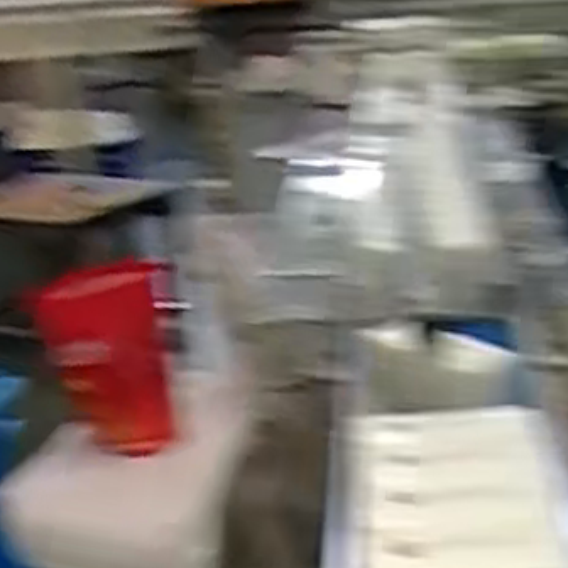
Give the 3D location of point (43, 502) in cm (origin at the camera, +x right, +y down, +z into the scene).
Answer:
(-57.3, 52.2, 286.3)

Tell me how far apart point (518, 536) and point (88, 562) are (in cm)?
203.5

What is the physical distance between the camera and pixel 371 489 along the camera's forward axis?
88.0cm

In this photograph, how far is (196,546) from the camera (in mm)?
2758

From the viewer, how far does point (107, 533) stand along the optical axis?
278.3 centimetres

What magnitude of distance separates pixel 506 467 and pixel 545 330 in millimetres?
610

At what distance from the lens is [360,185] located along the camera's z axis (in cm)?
246.4

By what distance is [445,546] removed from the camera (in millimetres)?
798

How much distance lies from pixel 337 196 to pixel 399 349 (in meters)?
1.364

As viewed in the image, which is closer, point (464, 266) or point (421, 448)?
point (421, 448)

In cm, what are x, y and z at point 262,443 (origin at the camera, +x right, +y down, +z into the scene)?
(-5.0, 38.5, 287.9)

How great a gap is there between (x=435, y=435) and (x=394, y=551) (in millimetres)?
182

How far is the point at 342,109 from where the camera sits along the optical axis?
294.0cm

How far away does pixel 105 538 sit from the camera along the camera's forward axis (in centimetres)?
276.6

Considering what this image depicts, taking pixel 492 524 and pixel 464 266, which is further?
pixel 464 266

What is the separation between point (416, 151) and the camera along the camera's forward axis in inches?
84.93

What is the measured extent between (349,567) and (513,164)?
1.450 m

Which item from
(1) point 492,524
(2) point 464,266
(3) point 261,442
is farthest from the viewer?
(3) point 261,442

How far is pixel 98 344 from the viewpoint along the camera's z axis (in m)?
2.805

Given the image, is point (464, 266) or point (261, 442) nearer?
point (464, 266)

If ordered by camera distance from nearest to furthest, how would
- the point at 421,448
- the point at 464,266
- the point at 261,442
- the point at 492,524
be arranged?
the point at 492,524
the point at 421,448
the point at 464,266
the point at 261,442

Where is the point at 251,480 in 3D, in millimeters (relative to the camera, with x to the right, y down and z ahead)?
(-77, 458, 2773)

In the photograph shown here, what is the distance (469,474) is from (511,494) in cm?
4.8
